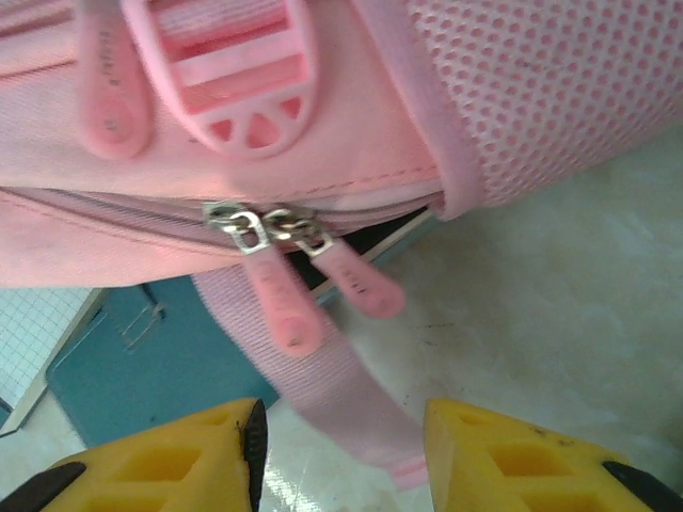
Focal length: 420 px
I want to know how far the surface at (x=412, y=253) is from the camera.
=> 17.6 centimeters
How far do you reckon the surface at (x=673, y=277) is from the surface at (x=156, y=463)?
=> 18.8 centimeters
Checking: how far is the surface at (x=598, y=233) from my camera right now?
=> 16.8 centimeters
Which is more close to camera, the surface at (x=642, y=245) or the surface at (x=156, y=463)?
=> the surface at (x=156, y=463)
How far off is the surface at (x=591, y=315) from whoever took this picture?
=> 16.5 centimeters
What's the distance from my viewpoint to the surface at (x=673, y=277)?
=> 16.3 centimeters
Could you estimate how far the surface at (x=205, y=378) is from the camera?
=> 16.3 centimeters
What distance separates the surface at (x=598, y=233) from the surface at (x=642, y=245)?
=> 1.7 centimeters
